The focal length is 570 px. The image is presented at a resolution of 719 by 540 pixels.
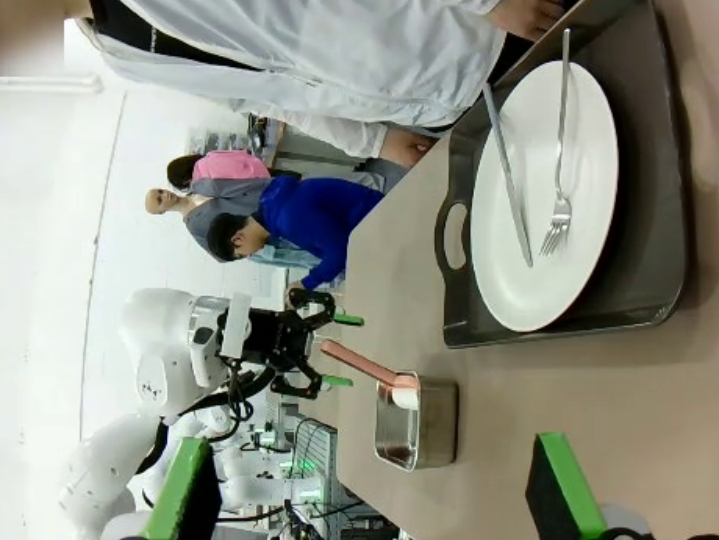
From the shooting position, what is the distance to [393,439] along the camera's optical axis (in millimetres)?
816

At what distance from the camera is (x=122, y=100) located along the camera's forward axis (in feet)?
16.593

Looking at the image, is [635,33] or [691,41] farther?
[635,33]

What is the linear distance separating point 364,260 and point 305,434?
184.9 centimetres

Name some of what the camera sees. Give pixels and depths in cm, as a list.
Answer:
- tray (658,194): 37.4 cm

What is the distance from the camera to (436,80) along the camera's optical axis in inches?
29.39

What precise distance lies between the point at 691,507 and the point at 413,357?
0.569m

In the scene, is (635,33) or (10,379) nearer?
(635,33)

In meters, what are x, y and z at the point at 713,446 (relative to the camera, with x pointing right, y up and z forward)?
(0.223, -0.110, 0.297)

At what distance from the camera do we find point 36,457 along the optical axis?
4.289 meters

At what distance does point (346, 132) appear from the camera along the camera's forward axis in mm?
917

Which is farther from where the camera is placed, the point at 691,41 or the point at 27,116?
the point at 27,116

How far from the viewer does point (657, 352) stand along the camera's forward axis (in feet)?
1.197

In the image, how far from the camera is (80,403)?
4.528 meters

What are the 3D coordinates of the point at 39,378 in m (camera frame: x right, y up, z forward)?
(-2.850, -0.920, 4.427)

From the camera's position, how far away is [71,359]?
179.54 inches

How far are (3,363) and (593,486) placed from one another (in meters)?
5.200

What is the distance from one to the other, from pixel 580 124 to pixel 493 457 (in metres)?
0.356
